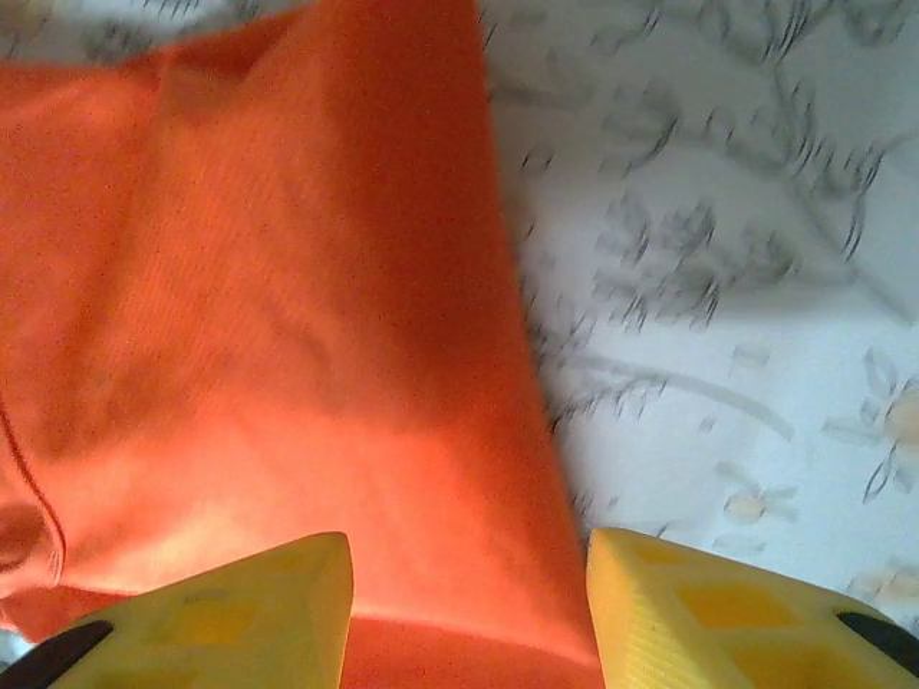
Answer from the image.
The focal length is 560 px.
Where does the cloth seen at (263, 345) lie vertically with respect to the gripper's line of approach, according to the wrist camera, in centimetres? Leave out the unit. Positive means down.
-2.5
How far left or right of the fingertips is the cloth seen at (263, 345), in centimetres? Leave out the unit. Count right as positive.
-4.0
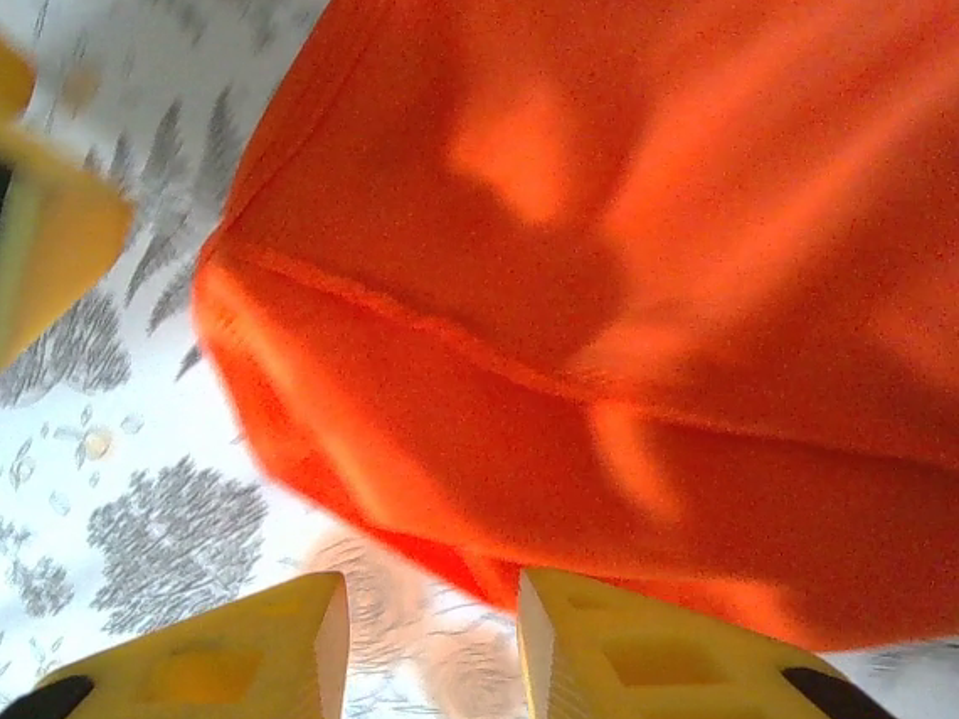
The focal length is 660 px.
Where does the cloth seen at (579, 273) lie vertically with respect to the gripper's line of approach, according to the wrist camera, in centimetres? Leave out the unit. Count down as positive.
-1.6
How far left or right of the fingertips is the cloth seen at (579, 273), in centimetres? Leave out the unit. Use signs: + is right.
+4.1
